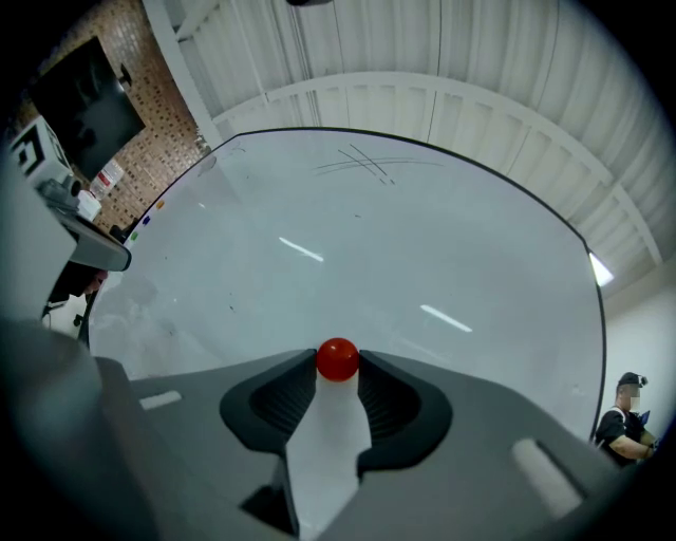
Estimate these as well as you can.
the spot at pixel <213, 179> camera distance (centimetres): 28.5
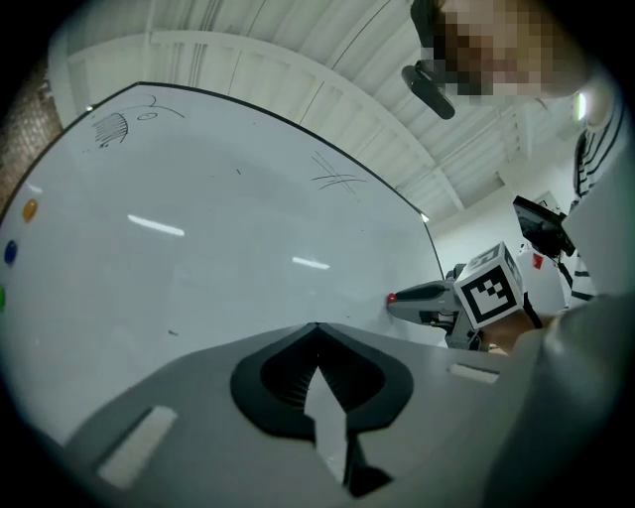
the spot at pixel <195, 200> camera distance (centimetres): 13.5
